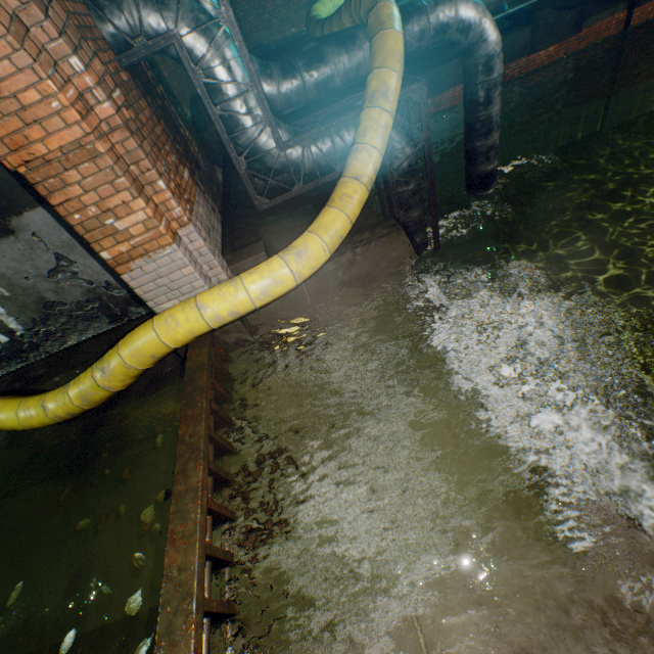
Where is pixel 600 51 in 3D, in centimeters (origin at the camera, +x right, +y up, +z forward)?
(902, 909, 1079)

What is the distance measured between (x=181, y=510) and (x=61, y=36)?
341 cm

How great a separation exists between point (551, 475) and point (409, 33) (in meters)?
5.88

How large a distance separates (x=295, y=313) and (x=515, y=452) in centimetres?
273

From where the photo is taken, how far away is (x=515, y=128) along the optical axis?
1160 cm

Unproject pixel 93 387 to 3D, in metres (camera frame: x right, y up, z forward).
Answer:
(-2.59, -0.68, 3.63)

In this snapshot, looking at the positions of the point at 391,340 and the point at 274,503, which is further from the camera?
the point at 391,340

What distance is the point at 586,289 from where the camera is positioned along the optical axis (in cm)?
938

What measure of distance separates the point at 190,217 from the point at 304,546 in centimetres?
327

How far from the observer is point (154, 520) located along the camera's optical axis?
9.36 ft

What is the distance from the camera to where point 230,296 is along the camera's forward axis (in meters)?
3.34

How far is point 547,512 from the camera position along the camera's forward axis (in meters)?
2.15

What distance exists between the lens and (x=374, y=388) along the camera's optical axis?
3.44 meters

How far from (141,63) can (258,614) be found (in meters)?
6.21

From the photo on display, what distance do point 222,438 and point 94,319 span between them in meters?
2.69

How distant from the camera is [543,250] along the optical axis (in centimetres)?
1086

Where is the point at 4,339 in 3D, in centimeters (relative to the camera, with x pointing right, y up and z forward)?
(-411, -16, 417)

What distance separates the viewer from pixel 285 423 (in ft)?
11.2

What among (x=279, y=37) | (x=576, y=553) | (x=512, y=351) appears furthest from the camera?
(x=279, y=37)

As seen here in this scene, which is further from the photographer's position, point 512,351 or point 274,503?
point 512,351

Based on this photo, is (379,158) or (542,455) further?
(542,455)

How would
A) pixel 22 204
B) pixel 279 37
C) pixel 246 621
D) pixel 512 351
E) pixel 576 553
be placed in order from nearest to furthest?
pixel 576 553 → pixel 246 621 → pixel 22 204 → pixel 512 351 → pixel 279 37

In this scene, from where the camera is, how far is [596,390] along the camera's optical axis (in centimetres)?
710
